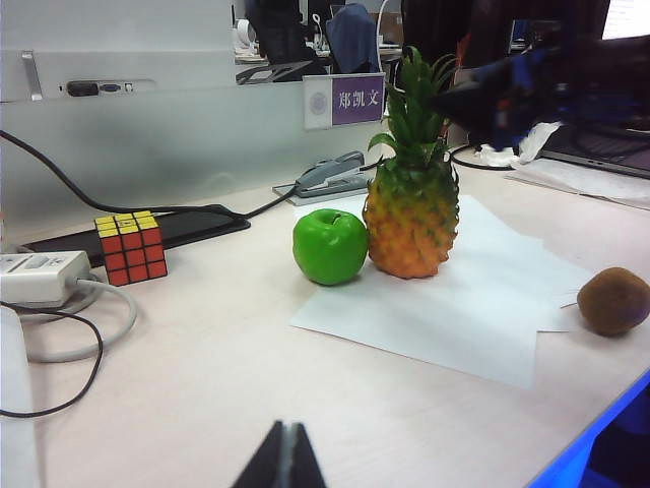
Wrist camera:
- If a torch held at the camera lights two identical objects, which ends up lit more weakly, the pineapple or the stapler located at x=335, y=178?
= the stapler
- Is it accurate to tell a viewer of this photo that the white power strip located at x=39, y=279 sits on the right side of the kiwi?
= no
- With one ping from a sonar on the camera, would it pick up the echo off the stapler before the one off the white power strip?
= no
- Should a rope on the kiwi be pulled leftwards to centre it in the frame?
= yes
- Should a rope on the white power strip be pulled leftwards to centre it in the frame?
= no
